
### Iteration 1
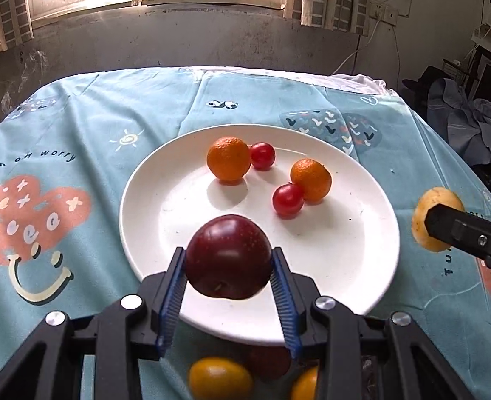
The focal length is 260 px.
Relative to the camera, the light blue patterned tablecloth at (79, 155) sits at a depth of 268 mm.
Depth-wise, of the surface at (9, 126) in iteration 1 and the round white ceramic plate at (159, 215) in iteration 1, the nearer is the round white ceramic plate at (159, 215) in iteration 1.
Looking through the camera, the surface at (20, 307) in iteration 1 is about 142 mm away.

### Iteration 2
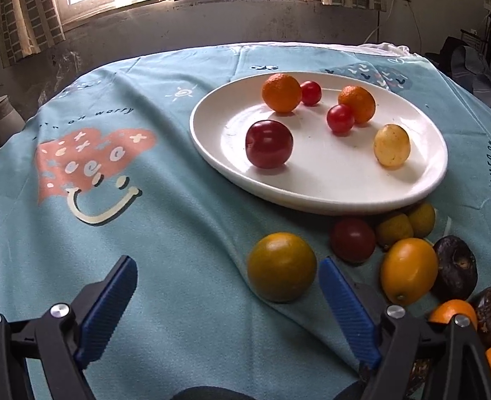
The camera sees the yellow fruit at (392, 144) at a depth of 196 mm.
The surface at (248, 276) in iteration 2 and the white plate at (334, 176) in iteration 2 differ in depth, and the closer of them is the surface at (248, 276) in iteration 2.

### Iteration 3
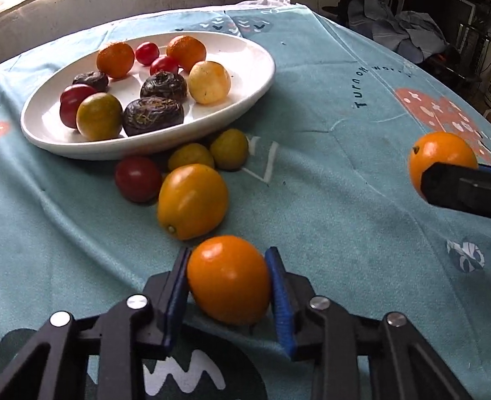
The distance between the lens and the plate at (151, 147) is 149 mm.
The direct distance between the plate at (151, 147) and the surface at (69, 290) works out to 99 mm.
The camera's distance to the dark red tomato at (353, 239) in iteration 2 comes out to 149 mm.
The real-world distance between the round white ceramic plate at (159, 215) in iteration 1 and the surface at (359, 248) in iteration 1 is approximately 190 mm.

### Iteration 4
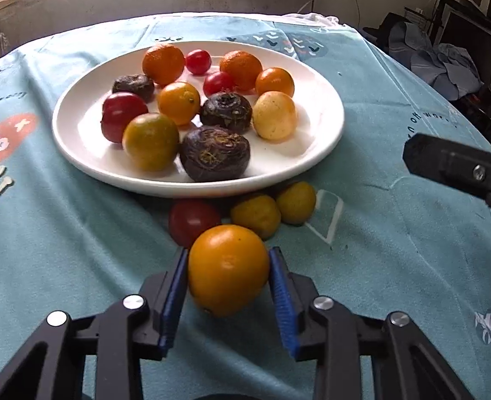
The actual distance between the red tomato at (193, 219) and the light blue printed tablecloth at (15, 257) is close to 127 mm.
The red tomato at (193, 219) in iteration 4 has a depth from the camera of 136 mm.

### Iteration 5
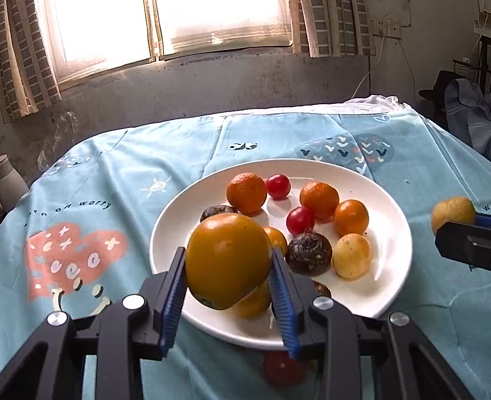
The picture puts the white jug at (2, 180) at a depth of 615 mm.

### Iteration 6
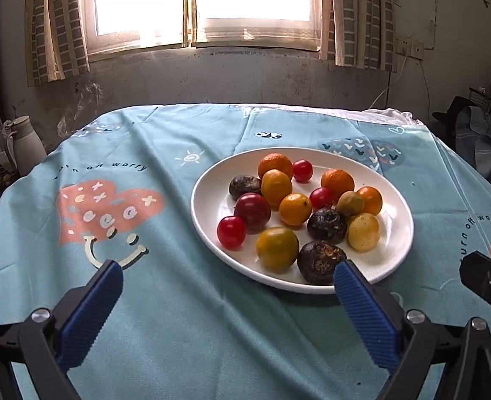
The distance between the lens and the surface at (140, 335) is 179 mm.
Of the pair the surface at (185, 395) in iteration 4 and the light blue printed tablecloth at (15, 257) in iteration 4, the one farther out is the light blue printed tablecloth at (15, 257) in iteration 4.
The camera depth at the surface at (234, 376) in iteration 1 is 128 mm.
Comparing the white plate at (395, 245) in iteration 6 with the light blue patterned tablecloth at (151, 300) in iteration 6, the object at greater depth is the white plate.
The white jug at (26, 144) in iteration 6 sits 671 mm from the camera.
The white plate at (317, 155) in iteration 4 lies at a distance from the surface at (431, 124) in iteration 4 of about 227 mm.
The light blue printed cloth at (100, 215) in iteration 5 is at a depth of 315 mm.
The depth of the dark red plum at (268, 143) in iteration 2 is 198 mm.
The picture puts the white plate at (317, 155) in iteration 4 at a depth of 153 mm.
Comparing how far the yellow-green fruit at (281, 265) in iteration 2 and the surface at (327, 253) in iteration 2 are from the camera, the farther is the surface at (327, 253) in iteration 2.
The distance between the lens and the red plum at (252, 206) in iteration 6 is 260 mm.
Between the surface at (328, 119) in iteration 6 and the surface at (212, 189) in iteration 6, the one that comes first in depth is the surface at (212, 189) in iteration 6.
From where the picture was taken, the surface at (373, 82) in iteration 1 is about 574 mm away.
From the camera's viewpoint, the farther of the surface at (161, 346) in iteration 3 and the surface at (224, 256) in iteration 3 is the surface at (224, 256) in iteration 3.
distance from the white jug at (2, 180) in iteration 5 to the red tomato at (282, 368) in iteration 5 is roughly 1003 mm
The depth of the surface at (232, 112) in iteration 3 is 163 mm.
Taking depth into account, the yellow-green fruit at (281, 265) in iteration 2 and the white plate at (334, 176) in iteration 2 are 113 mm apart.
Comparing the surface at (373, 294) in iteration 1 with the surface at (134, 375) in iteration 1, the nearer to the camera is the surface at (134, 375) in iteration 1.
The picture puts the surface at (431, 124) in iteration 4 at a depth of 257 mm.
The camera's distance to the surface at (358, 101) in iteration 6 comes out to 1079 mm.
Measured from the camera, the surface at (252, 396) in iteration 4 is 98 mm away.
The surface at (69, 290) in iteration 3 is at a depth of 115 mm.
